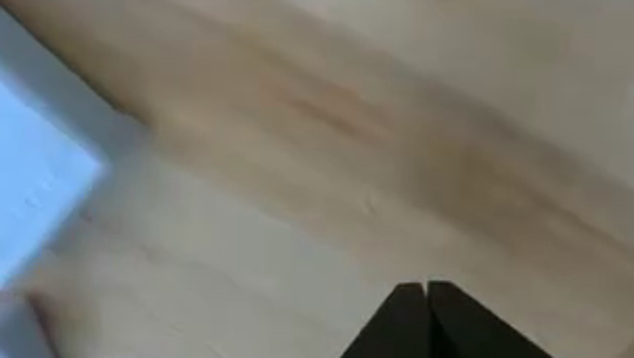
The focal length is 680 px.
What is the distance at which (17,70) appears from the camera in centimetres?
10.0

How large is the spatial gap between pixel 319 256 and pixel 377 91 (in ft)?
0.100

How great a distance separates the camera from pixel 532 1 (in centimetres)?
9.6

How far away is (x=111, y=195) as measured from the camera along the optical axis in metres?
0.120

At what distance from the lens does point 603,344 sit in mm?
113

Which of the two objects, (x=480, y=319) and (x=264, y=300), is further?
(x=264, y=300)

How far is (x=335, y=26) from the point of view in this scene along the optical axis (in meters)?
0.103

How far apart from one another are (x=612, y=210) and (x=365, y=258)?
0.041 m

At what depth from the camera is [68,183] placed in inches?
3.99

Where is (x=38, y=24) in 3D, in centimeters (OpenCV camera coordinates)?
(-4.4, -2.5, 11.1)

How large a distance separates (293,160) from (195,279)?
3.0 centimetres

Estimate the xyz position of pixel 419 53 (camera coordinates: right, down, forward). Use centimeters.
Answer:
(1.6, -1.9, 10.2)

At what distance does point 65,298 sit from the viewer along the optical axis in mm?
129

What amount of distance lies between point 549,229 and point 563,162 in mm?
12

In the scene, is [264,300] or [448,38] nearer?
[448,38]

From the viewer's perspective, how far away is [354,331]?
12.1cm

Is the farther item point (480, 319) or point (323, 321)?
point (323, 321)

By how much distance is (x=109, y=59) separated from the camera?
111mm

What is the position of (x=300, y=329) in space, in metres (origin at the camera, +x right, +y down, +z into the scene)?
(-0.003, 0.027, 0.122)

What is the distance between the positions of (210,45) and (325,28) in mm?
18
